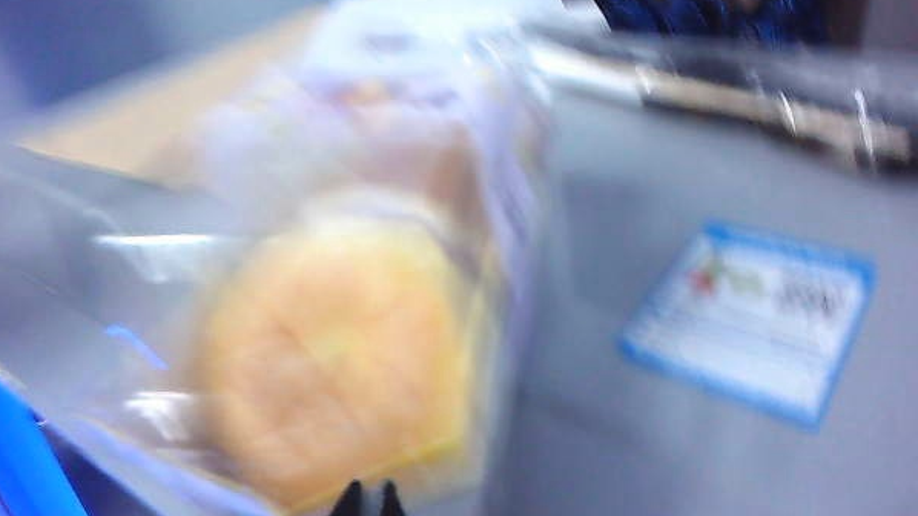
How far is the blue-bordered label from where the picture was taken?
179 millimeters
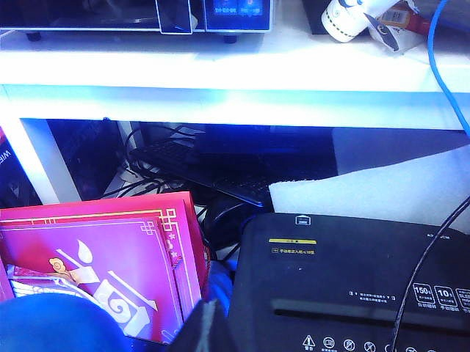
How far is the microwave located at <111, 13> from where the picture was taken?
427 millimeters
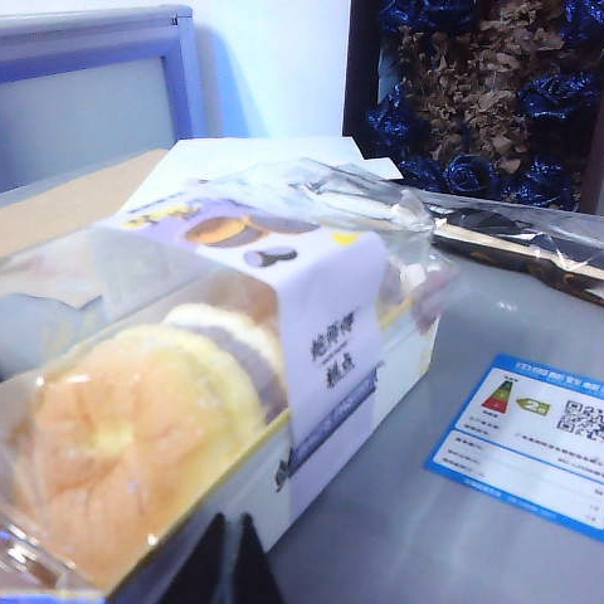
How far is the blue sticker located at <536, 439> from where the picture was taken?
164 millimeters
